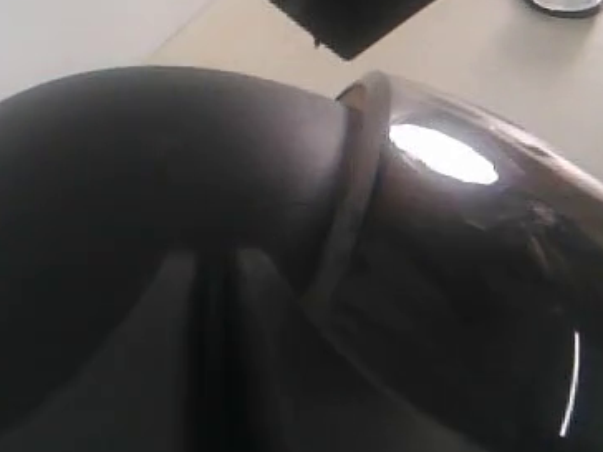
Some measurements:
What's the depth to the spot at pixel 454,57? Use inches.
30.6 in
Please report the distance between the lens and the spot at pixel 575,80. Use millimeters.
744 mm
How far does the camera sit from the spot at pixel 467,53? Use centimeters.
78.0 cm
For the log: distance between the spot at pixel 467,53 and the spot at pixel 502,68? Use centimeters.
3.7 cm
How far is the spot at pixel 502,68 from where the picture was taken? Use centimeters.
76.2 cm
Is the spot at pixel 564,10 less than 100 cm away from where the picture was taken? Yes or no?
yes
